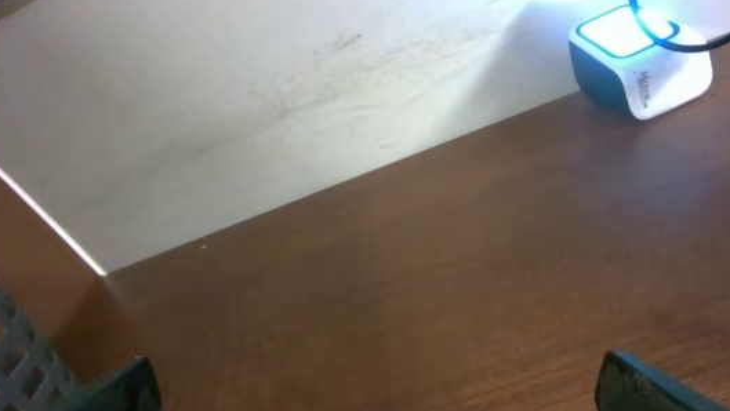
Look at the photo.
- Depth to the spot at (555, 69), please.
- 56 cm.
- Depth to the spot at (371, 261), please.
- 45 cm.
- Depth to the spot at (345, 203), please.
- 58 cm.
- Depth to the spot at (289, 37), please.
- 56 cm.
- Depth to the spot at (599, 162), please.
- 42 cm.
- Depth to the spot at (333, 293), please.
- 43 cm.
